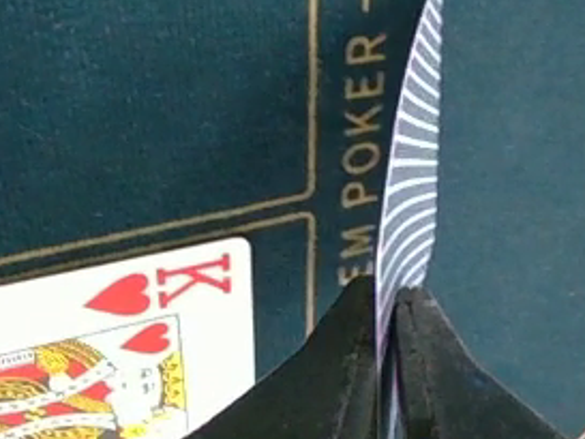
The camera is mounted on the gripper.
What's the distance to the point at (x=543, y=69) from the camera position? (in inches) Approx. 7.4in.
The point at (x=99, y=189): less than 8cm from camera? Nope.
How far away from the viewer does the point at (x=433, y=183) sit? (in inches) Approx. 7.4in.
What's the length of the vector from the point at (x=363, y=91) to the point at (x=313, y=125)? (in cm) Approx. 1.1cm.
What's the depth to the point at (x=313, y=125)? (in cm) Approx. 17.5cm.
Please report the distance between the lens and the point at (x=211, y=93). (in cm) Approx. 16.3cm.
